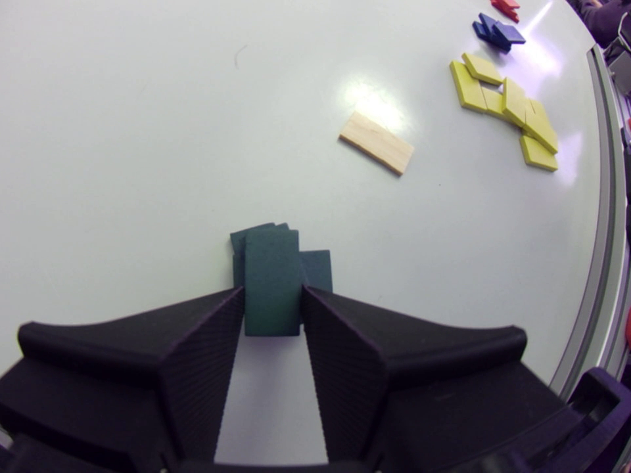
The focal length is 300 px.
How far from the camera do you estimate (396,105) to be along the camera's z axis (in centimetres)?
16.5

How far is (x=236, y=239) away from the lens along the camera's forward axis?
129 mm

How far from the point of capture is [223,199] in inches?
5.41

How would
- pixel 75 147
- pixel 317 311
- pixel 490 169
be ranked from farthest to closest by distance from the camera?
pixel 490 169 > pixel 75 147 > pixel 317 311

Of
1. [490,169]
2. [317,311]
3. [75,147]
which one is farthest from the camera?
[490,169]

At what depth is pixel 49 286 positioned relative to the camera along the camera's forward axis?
112 mm

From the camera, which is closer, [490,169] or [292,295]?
[292,295]

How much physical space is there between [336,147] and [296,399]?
5.01 inches

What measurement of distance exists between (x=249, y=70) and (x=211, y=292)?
0.127 meters

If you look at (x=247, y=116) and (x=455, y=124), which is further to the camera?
(x=455, y=124)

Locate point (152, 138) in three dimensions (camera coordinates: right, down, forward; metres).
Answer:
(-0.086, -0.052, 0.137)

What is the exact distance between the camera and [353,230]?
5.70 inches

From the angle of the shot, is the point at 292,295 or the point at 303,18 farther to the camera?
the point at 303,18

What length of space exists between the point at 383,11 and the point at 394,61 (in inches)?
2.46

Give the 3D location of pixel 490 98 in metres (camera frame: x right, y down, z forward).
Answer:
(0.135, -0.097, 0.177)

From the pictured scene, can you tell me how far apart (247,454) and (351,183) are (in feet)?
0.482

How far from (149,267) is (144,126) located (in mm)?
79

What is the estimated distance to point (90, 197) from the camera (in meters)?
0.125

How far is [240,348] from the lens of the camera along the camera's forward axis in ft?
0.412

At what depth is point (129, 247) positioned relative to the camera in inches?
4.92

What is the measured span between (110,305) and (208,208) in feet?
0.231

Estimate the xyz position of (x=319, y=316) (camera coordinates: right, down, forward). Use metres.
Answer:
(0.002, 0.029, 0.104)

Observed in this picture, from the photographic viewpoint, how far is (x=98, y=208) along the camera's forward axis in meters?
0.125
